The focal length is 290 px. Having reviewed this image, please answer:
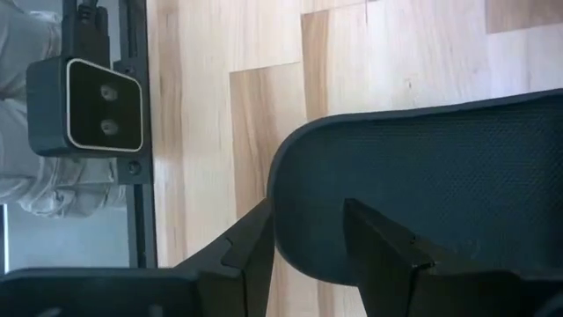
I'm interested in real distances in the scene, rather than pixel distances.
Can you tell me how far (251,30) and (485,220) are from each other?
5.75 inches

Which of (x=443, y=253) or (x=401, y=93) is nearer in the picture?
(x=443, y=253)

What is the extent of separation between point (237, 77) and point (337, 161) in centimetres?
7.6

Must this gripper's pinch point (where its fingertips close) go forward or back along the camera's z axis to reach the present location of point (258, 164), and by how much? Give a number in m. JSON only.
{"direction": "forward", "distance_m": 0.048}

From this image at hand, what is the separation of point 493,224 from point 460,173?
24mm

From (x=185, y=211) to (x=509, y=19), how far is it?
0.623 feet

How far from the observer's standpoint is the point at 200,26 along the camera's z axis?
0.546 ft

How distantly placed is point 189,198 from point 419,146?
0.124 meters

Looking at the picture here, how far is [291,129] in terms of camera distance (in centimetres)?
15.2

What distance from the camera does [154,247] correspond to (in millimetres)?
172

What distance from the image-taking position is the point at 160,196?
0.171 m

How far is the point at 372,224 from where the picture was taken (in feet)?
0.265

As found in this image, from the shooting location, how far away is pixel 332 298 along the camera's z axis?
147 millimetres

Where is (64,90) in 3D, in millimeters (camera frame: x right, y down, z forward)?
(-99, -32, 128)

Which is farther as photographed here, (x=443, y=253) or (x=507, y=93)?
(x=507, y=93)

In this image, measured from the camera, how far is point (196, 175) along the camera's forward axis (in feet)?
0.543

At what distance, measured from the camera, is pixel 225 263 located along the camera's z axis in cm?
6.0

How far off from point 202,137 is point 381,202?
0.103m

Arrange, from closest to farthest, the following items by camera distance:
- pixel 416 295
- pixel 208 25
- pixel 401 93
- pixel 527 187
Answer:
pixel 416 295 < pixel 527 187 < pixel 401 93 < pixel 208 25

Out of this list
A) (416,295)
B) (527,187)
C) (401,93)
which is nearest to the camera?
(416,295)

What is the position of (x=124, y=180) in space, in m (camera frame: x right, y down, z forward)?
(-0.097, 0.012, 0.174)

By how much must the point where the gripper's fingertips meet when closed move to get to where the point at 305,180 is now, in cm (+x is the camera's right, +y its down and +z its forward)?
(0.0, -0.9, 1.9)

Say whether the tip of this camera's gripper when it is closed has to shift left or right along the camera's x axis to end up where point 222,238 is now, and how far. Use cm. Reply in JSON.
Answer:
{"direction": "left", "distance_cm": 2.6}

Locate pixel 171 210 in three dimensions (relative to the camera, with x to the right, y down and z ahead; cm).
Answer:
(-6.6, 3.0, 16.9)

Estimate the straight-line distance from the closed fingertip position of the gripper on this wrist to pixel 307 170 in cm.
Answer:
2.4

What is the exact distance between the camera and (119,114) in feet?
0.500

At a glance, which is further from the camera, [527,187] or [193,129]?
[193,129]
